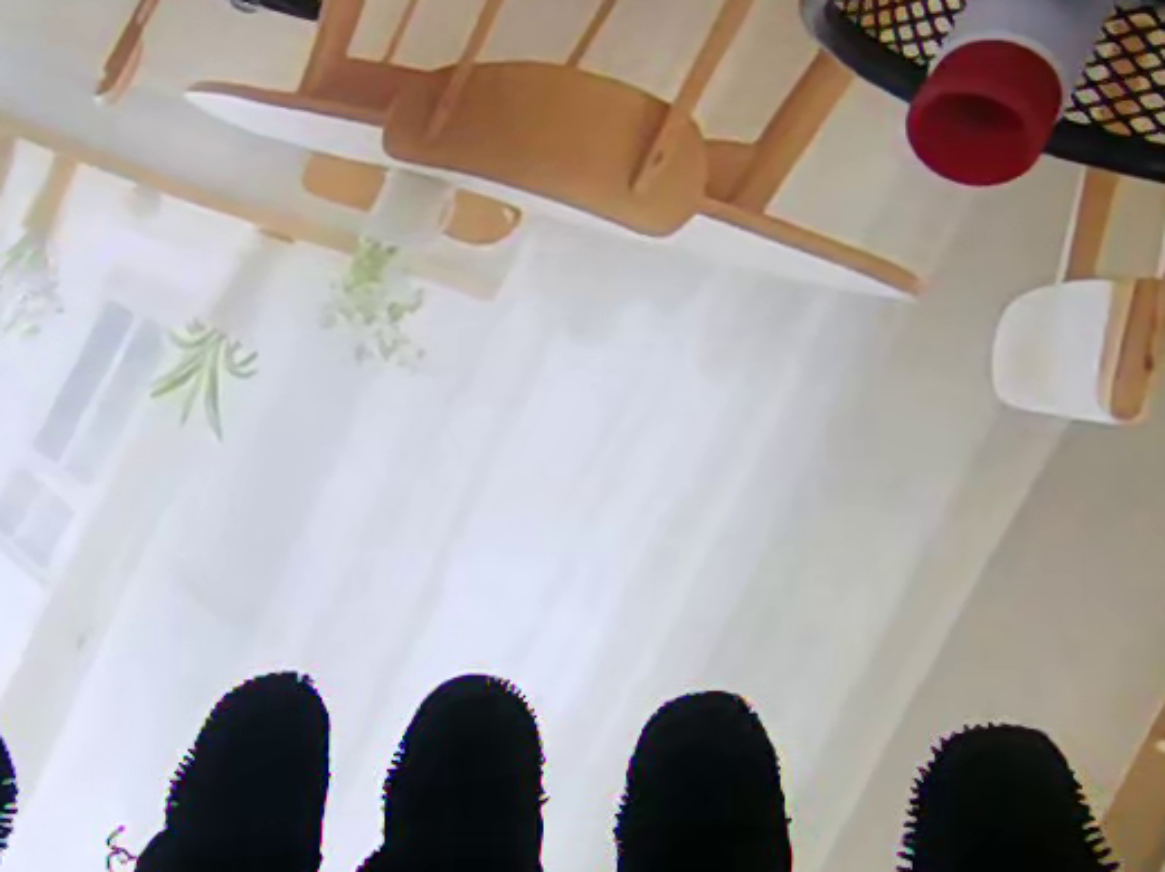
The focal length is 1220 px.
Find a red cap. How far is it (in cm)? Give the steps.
Location: (987, 101)
Opposite edges: (925, 84), (1044, 139)
Apparent size = sqrt((1044 - 925)^2 + (139 - 84)^2) = 131 px
Physical size ≈ 1.4 cm
Depth = focal length * physical size / apparent size = 1220 * 1.4 / 131 = 13.0 cm
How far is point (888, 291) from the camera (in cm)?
44.1
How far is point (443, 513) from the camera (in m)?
0.519
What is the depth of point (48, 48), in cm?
74.5
